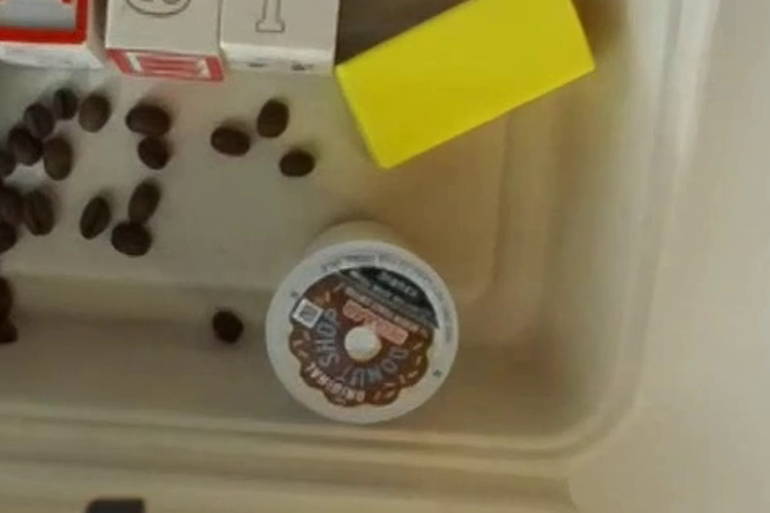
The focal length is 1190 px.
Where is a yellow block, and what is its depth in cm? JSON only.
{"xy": [493, 54], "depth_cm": 30.6}
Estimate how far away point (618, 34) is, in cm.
31.4
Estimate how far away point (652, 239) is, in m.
0.309
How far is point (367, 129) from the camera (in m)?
0.313
